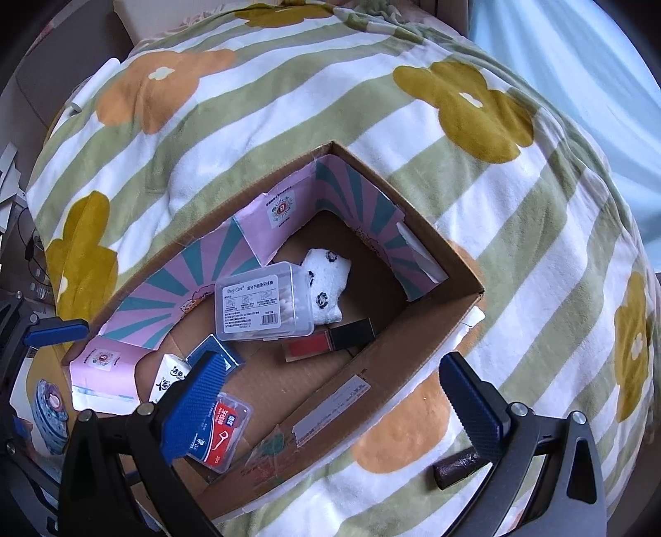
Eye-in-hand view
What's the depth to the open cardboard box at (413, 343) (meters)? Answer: The open cardboard box at (413, 343) has a depth from the camera of 0.171 m.
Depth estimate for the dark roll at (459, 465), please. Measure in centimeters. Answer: In camera coordinates, the dark roll at (459, 465) has a depth of 19.8 cm.
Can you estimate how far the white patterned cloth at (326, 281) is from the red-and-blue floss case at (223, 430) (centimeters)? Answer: From the red-and-blue floss case at (223, 430) to the white patterned cloth at (326, 281) it is 16.6 cm.
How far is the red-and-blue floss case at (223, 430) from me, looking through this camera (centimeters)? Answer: The red-and-blue floss case at (223, 430) is at a depth of 18.4 cm.
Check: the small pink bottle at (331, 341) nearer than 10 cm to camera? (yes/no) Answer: No
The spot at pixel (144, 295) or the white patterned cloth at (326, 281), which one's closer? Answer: Looking at the white patterned cloth at (326, 281) and the spot at pixel (144, 295), what sits nearer the lens is the spot at pixel (144, 295).
